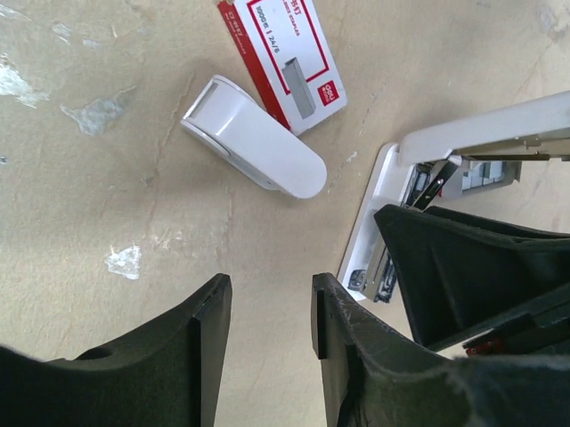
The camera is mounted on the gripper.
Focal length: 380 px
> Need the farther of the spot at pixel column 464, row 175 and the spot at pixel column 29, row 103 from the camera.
the spot at pixel column 464, row 175
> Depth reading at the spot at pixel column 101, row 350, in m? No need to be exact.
0.08 m
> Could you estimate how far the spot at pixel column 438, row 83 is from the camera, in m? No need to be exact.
0.24 m
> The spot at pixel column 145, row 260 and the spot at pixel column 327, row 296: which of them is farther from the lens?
the spot at pixel column 145, row 260
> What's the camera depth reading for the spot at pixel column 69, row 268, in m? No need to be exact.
0.18 m
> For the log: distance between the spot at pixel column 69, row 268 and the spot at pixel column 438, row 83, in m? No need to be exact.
0.24 m
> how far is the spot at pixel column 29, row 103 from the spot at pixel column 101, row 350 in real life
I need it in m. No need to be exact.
0.12 m
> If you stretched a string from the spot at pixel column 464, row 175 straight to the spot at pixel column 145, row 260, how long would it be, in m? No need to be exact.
0.22 m
